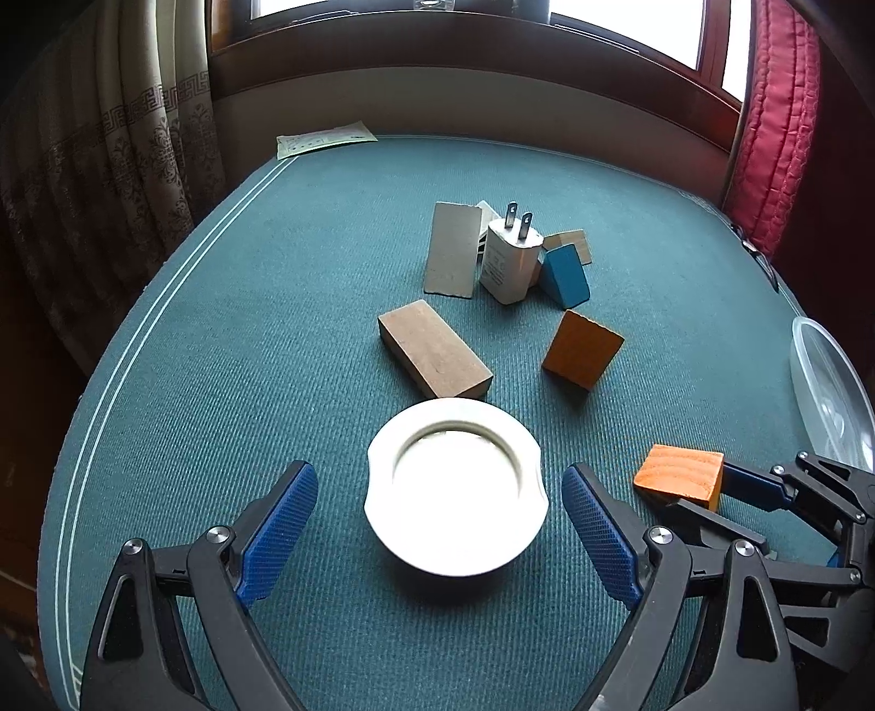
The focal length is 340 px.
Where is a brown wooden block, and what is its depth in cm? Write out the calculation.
Position in the image: (442, 363)
Endpoints: (410, 374), (455, 333)
Span in the image = √((455 - 410)² + (374 - 333)²) = 61 px
Real span ≈ 3.0 cm
Distance = focal length × real span / span in the image = 340 × 3.0 / 61 = 16.7 cm
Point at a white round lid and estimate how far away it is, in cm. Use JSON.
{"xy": [457, 497], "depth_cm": 11.2}
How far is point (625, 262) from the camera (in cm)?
24.5
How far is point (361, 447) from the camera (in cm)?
14.1
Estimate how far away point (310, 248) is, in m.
0.23
